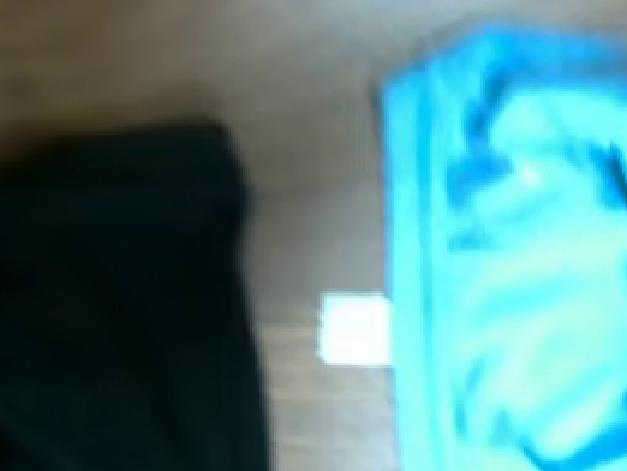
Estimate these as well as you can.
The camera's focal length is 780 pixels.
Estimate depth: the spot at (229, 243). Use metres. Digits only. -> 0.262
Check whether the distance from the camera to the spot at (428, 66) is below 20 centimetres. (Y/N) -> N
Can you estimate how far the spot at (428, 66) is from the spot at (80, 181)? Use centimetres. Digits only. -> 11.9
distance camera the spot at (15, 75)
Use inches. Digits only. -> 9.9
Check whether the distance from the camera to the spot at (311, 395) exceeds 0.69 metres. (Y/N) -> N
